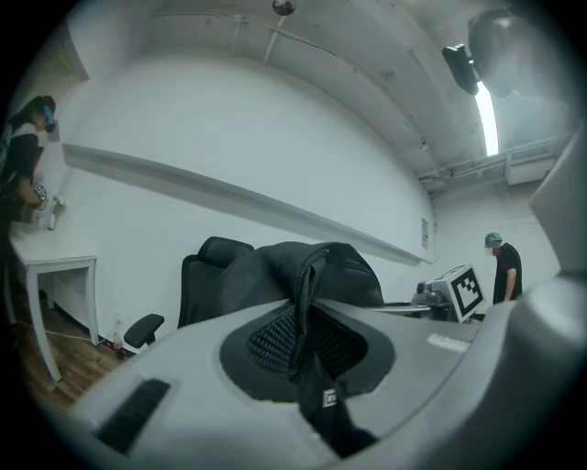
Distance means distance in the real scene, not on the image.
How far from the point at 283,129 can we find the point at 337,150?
581 mm

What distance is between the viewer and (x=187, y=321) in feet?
2.10

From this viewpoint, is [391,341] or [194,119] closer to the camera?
[391,341]

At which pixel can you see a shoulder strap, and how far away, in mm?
[305, 308], 98 mm

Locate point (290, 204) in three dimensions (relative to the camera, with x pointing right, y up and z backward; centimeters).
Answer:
(-3.4, 21.7, -98.5)

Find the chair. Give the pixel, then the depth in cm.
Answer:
(204, 281), 76.3 cm

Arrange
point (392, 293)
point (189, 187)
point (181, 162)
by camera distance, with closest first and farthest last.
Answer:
point (181, 162) < point (189, 187) < point (392, 293)

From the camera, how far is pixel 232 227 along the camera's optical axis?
3.101 ft

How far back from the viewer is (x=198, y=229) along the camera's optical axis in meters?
0.84

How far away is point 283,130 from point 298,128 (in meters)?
0.17

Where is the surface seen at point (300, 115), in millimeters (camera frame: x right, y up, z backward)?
(53, 1187, -1129)

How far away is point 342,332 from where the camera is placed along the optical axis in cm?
6.9

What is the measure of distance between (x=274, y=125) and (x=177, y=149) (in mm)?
785

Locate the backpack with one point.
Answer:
(339,267)

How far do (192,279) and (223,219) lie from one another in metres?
0.45

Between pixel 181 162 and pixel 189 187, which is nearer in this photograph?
pixel 181 162

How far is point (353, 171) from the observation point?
1.33 meters

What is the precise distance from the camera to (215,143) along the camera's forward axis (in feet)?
2.59

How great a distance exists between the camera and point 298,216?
46.36 inches

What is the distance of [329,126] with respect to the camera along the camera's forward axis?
1.27 metres
